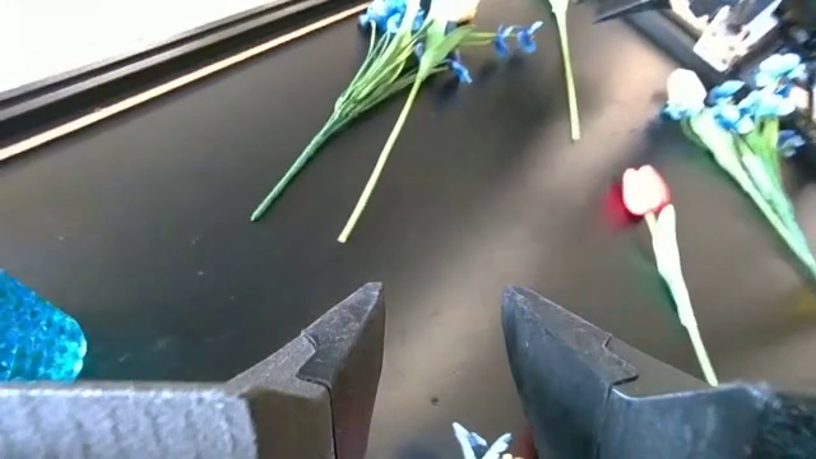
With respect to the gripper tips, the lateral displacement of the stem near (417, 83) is 0.005 m left.
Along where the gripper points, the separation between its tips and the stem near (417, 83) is 0.285 m.
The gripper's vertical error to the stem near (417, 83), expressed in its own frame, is 0.055 m up.
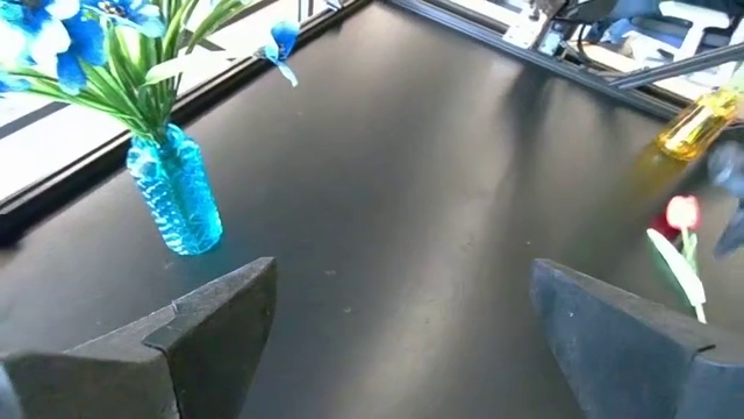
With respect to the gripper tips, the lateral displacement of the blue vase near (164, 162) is 0.173 m left.
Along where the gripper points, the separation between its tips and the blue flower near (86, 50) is 0.088 m.
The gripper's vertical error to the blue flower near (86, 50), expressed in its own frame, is 0.067 m up.
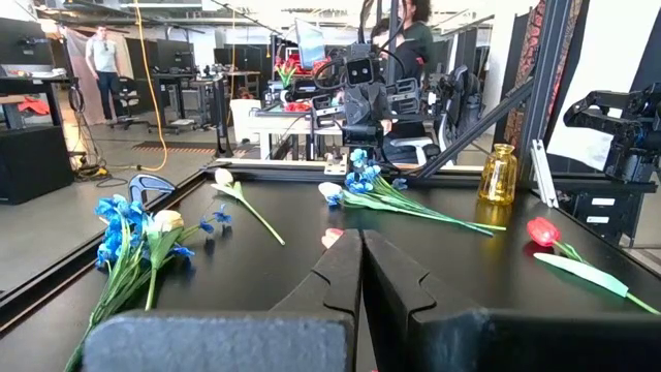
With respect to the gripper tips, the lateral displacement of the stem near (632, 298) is 0.327 m right.
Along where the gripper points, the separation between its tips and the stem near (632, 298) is 0.214 m.
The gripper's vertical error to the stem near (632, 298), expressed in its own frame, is 0.188 m down.
